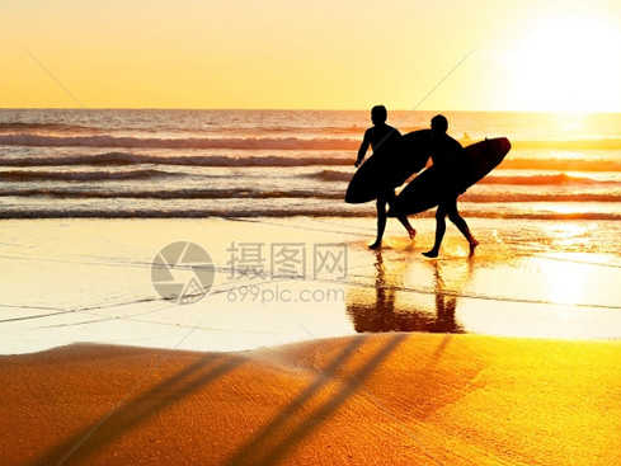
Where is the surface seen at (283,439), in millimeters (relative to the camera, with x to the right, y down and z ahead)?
(-122, 948, 4075)

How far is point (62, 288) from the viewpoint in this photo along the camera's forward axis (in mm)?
8108

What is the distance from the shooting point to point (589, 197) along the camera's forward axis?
19207 millimetres

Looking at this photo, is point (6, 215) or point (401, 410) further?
point (6, 215)

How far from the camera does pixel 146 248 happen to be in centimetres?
1095

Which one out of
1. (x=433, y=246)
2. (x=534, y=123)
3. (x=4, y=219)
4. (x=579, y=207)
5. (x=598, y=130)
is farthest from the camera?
(x=534, y=123)

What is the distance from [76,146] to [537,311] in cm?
2778

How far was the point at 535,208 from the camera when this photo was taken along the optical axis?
1706cm

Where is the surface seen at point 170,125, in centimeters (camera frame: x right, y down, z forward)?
(-934, -720, 5987)

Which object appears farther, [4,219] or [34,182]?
[34,182]

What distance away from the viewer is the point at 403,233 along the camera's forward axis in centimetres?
1324

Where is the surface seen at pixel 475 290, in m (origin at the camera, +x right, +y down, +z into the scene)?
(1.54, 0.54, 8.54)

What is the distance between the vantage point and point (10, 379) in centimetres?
490

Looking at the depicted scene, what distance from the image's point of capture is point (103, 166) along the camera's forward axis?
24.9 m

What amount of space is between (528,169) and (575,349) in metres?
22.5

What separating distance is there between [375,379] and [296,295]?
10.1 feet

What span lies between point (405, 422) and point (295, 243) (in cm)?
745

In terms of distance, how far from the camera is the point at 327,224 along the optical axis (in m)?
14.2

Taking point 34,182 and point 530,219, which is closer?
point 530,219

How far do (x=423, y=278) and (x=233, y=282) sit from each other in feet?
6.39

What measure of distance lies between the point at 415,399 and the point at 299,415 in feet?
2.29

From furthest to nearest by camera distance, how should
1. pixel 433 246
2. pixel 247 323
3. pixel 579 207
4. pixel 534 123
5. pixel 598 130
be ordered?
pixel 534 123 > pixel 598 130 > pixel 579 207 > pixel 433 246 > pixel 247 323

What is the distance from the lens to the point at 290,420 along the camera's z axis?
4.36m
